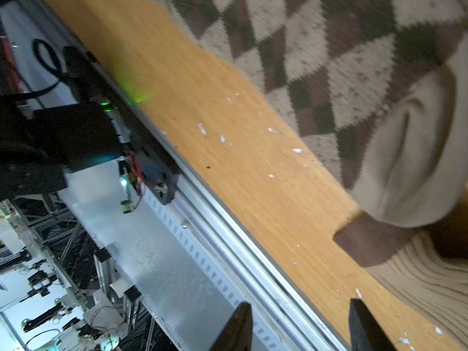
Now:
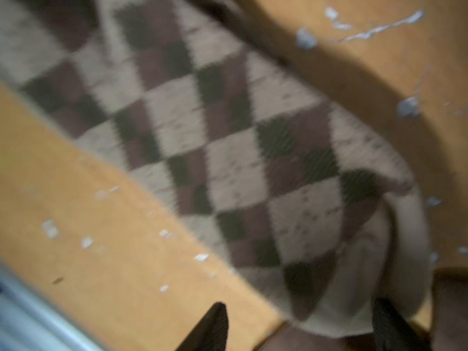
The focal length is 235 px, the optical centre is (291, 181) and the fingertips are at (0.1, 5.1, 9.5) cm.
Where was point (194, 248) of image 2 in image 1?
[292, 143]
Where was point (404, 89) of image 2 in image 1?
out of view
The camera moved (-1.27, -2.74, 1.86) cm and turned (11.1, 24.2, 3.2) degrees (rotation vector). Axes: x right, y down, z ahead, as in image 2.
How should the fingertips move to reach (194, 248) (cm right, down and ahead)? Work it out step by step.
Match in image 1: (292, 143)
Lens distortion: small, but non-square pixels can throw off triangulation
Depth ≈ 13.1 cm
Right of the camera ≈ -5.4 cm
Down from the camera ≈ 3.5 cm
From the fingertips = (right, down, depth) − fingertips = (-5.4, 3.5, 13.1) − (0.1, 5.1, 9.5) = (-5.5, -1.6, 3.6) cm
Would the fingertips close on that exact spot? no
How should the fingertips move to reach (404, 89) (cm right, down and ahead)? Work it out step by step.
Match in image 1: out of view, so can't triangulate
Depth ≈ 9.5 cm
Right of the camera ≈ 4.6 cm
Down from the camera ≈ -3.5 cm
From the fingertips = (right, down, depth) − fingertips = (4.6, -3.5, 9.5) − (0.1, 5.1, 9.5) = (4.5, -8.6, 0.0) cm
Would the fingertips close on that exact spot? no
